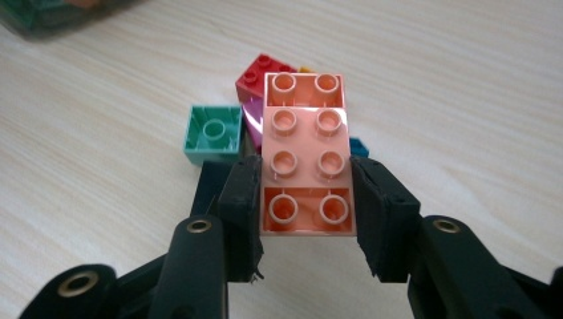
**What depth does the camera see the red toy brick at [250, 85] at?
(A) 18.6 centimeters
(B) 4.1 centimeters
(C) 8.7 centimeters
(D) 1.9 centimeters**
A

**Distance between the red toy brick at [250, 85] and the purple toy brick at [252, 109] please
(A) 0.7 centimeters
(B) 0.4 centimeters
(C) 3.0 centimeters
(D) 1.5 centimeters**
C

